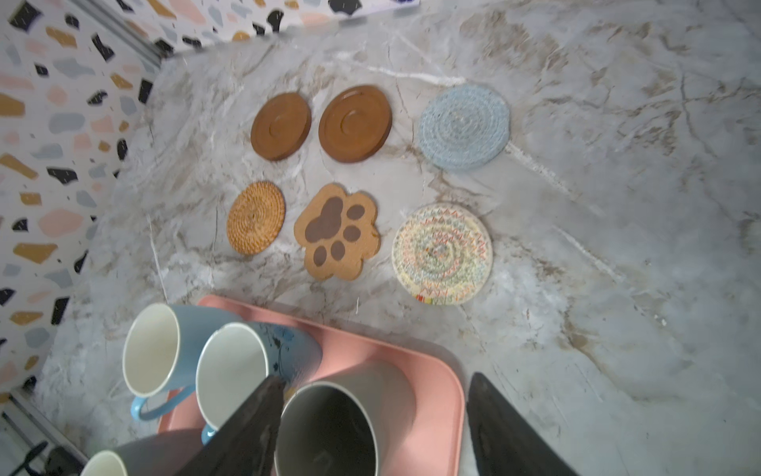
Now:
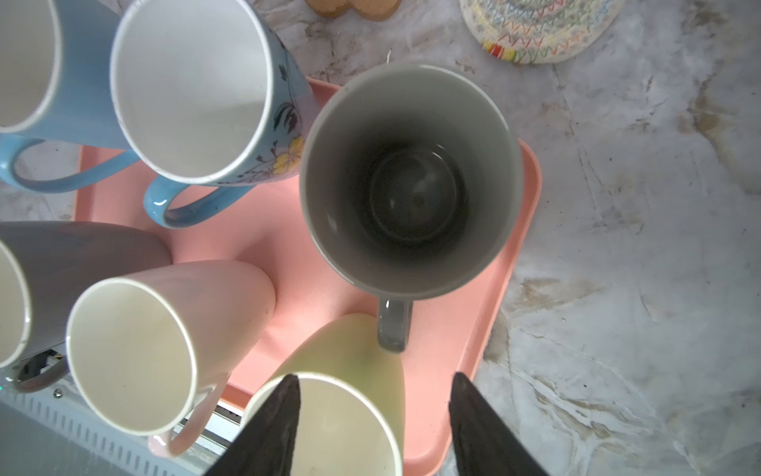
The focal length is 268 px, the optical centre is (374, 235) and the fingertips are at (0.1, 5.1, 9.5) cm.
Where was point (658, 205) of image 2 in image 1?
[566, 410]
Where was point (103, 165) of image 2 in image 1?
[179, 394]
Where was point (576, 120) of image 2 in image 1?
[484, 341]
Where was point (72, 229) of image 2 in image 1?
[157, 441]
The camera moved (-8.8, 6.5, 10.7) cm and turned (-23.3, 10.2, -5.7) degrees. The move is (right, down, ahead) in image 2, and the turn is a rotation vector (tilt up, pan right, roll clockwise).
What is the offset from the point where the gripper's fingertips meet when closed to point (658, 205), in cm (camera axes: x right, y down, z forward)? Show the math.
Match in image 1: (566, 410)
Lens distortion: small
Corrected for the turn = (566, 410) rotated by (23.3, -10.2, 5.7) degrees = (470, 285)
Parallax in x = 470 - 658 = -188 px
Pixels from centre = 470 - 374 = 96 px
Depth = (focal length × move right - pixels from centre × move ahead) / parallax = (268 × (-8.8) - 96 × 10.7) / (-188) = (-2358.4 - 1027.2) / (-188) = -3385.6 / (-188) = 18.0 cm
Right of the camera ≈ 19.2 cm
Down from the camera ≈ -1.9 cm
Offset = (right, down, depth) - fingertips = (19.2, -1.9, 18.0) - (0.1, 5.1, 9.5) = (19.1, -7.0, 8.5) cm
Between the fingers? no
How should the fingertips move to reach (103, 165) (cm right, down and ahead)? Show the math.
Match in image 1: (179, 394)
Lens distortion: small, but non-square pixels can throw off triangulation
Depth ≈ 19.7 cm
Right of the camera ≈ -20.0 cm
Down from the camera ≈ -4.8 cm
Offset = (right, down, depth) - fingertips = (-20.0, -4.8, 19.7) - (0.1, 5.1, 9.5) = (-20.1, -9.9, 10.2) cm
Between the fingers? no
